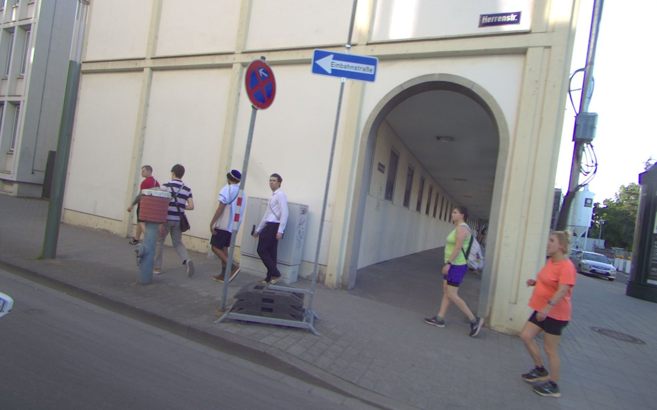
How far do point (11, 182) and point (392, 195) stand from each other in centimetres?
1639

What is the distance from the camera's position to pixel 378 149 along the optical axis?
860 cm

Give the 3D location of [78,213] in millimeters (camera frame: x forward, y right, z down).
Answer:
(9210, -6870, -30)

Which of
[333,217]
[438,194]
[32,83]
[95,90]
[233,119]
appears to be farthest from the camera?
[438,194]

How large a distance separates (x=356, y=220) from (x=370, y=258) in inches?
132

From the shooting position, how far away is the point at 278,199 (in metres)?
5.62

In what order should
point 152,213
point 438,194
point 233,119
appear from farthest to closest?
point 438,194 → point 233,119 → point 152,213

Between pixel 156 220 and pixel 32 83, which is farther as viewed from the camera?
pixel 32 83

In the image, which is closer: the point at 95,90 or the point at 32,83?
the point at 95,90

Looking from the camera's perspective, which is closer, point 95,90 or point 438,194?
point 95,90

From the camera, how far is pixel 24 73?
14.2m

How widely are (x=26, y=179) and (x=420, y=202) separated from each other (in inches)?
672

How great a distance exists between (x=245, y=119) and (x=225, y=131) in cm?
49

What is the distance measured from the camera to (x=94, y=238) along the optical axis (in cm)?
792

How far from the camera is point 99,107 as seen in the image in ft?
29.8

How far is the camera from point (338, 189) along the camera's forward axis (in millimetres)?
6179

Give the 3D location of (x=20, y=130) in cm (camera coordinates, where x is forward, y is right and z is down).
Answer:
(1410, -1294, -338)

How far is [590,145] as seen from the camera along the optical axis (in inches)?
196

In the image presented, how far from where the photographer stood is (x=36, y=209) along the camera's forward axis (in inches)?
470

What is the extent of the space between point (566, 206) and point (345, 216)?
3384 millimetres

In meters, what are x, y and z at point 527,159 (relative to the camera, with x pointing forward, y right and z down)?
(4.99, 2.91, -0.78)

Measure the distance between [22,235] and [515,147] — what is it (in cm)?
995

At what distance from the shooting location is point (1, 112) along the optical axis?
15451 mm
